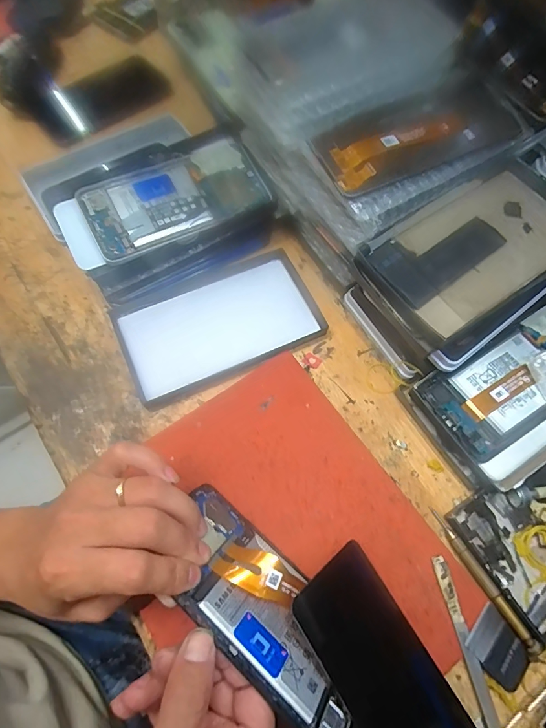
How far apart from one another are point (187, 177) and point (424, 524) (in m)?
0.35

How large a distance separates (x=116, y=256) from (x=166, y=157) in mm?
105

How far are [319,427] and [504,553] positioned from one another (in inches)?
6.48

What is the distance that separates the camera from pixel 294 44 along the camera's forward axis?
0.27 meters

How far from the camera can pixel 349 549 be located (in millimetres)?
275

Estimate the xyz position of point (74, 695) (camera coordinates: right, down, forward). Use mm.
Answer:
(-154, 258, 302)

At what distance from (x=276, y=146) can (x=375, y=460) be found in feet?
0.86

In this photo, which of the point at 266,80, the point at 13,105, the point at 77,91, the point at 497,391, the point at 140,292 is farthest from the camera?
the point at 77,91

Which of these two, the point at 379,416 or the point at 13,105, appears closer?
the point at 379,416

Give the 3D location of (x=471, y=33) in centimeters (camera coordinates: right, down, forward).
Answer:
(15.8, -26.4, 31.0)

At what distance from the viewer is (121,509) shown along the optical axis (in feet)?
0.74

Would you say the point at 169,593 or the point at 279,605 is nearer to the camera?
the point at 169,593

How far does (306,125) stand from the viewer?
11.38 inches

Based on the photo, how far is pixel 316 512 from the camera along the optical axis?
0.30 meters

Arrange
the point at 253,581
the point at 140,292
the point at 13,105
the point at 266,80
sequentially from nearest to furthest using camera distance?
the point at 253,581 < the point at 266,80 < the point at 140,292 < the point at 13,105

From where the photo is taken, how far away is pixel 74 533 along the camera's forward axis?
21.5 cm

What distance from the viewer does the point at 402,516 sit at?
11.80 inches

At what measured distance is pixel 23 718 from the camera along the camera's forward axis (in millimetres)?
261

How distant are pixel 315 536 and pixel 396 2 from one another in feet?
1.38

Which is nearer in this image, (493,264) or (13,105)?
(493,264)

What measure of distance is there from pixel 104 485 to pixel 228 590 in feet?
0.33

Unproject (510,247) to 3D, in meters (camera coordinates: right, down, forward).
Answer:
(0.187, -0.091, 0.305)

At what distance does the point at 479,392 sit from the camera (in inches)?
12.16
